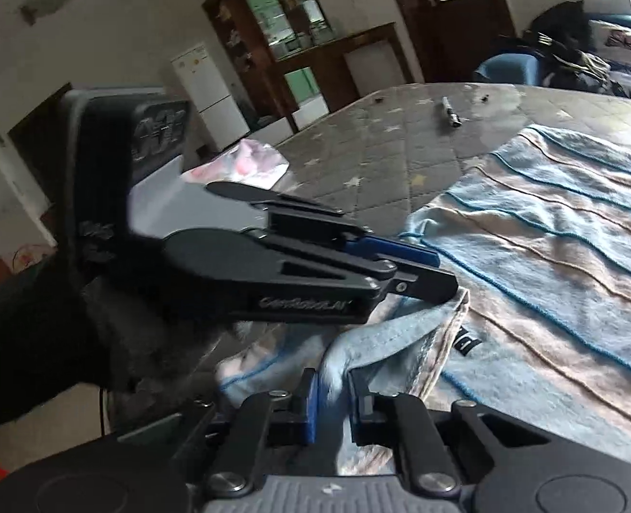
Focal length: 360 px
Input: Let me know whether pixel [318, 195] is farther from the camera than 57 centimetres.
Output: No
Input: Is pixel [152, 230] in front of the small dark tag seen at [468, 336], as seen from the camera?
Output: Yes
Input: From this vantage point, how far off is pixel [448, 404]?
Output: 14.2 centimetres
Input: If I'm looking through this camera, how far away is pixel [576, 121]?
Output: 31.2 centimetres
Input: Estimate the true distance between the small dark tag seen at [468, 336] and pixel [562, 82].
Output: 145.4 centimetres
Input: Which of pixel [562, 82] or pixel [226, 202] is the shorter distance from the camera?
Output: Pixel [226, 202]
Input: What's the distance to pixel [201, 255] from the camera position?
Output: 12.9 centimetres
